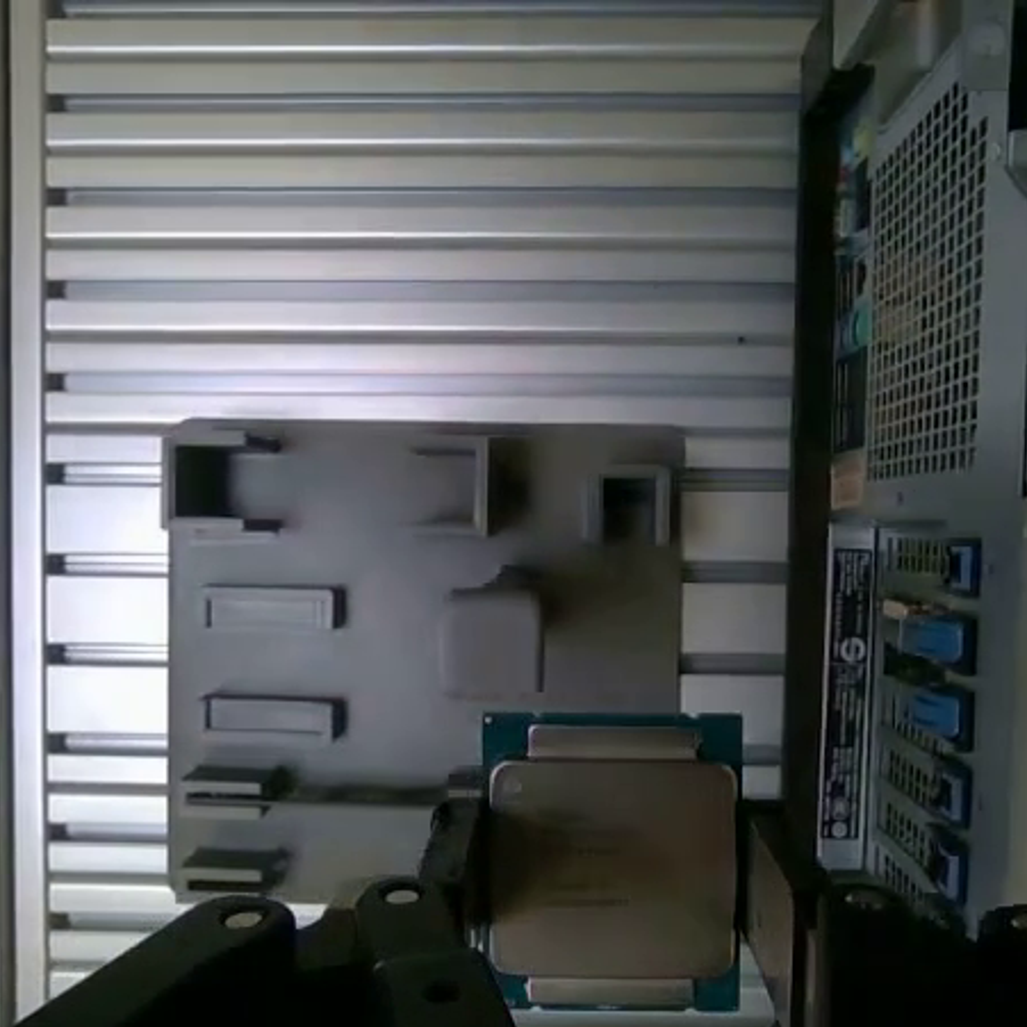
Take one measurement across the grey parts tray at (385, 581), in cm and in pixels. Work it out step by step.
True span ≈ 21.5 cm
Edges: (171, 659), (676, 666)
Apparent span = √((676 - 171)² + (666 - 659)²) = 505 px
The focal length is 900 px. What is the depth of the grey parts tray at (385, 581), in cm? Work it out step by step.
Distance from the camera = focal length × true span / apparent span = 900 × 21.5 / 505 = 38.3 cm
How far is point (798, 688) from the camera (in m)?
0.368
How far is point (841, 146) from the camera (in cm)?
35.0
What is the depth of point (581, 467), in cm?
37.8
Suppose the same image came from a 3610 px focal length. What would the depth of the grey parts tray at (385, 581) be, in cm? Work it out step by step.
Distance from the camera = focal length × true span / apparent span = 3610 × 21.5 / 505 = 153.7 cm
